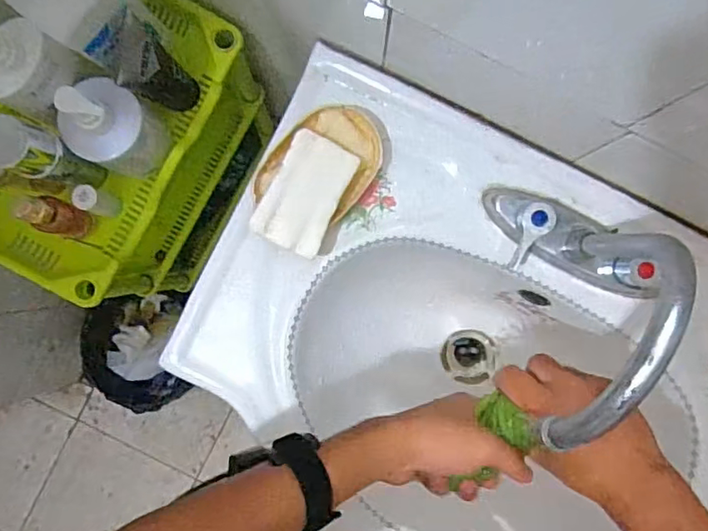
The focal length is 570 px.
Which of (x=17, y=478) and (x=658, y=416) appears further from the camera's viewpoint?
(x=17, y=478)

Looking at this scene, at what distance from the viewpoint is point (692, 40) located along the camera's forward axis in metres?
0.493

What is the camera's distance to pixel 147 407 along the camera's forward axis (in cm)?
115.0

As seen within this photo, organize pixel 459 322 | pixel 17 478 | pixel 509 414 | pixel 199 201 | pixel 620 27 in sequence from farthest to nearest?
pixel 17 478 → pixel 199 201 → pixel 459 322 → pixel 620 27 → pixel 509 414

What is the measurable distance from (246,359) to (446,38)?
1.180 ft

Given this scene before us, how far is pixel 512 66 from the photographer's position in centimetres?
54.3

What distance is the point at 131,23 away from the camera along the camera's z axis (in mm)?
499

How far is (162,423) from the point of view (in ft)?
4.325

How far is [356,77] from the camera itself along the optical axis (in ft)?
1.801

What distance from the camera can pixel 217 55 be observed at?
0.607 m

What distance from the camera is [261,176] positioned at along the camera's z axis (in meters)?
0.521

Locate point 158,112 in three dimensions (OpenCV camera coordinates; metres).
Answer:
(-0.211, -0.165, 0.614)

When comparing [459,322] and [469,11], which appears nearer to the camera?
[469,11]

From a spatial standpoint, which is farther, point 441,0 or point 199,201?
point 199,201

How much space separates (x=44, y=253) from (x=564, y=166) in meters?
0.560

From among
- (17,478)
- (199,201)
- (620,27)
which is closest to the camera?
(620,27)

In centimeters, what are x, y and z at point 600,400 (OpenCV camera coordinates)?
(14.1, 7.7, 32.5)

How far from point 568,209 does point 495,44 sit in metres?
0.171

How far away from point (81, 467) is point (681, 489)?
4.185 feet

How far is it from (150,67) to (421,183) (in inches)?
10.90

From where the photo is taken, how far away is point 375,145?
1.745 ft

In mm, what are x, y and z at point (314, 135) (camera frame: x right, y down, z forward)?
(-35, -115, 502)

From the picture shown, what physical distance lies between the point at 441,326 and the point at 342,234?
211 millimetres
